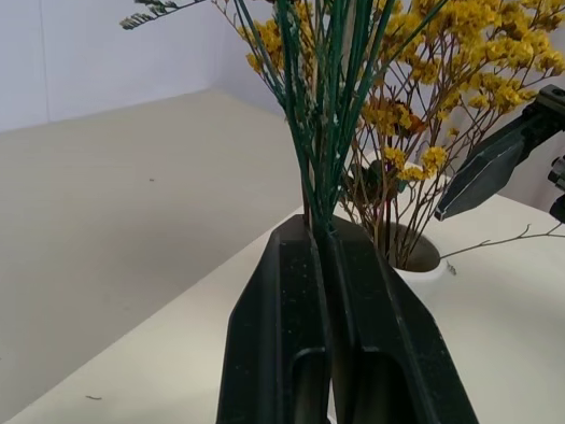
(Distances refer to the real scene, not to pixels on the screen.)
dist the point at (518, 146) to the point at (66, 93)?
around 633 millimeters
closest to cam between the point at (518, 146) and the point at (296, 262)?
the point at (296, 262)
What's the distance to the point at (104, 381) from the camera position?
around 291 millimeters
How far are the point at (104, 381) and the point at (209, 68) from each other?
around 725 millimeters
